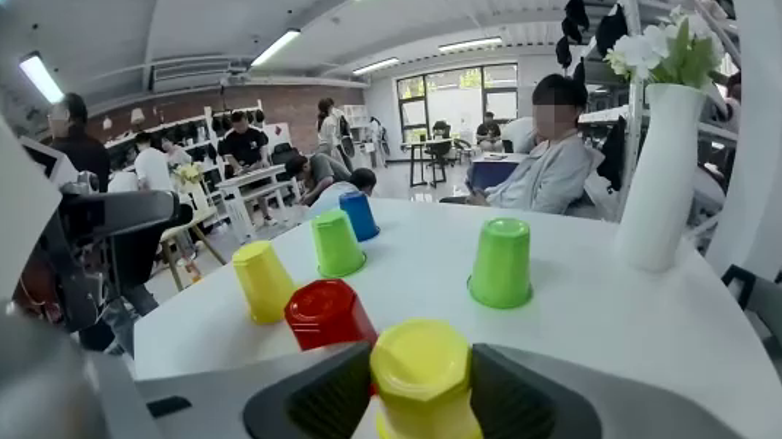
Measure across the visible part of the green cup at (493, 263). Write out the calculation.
True size ≈ 5.2 cm
Edges: (474, 263), (528, 263)
Size in pixels = 528 − 474 = 54 px
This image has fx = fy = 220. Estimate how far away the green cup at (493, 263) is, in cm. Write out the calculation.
Depth = focal length × true size / size in pixels = 220 × 5.2 / 54 = 21.2 cm
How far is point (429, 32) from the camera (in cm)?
311.2
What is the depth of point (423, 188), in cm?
360.6
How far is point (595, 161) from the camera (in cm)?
63.3
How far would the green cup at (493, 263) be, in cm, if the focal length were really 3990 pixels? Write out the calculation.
Depth = focal length × true size / size in pixels = 3990 × 5.2 / 54 = 384.2 cm
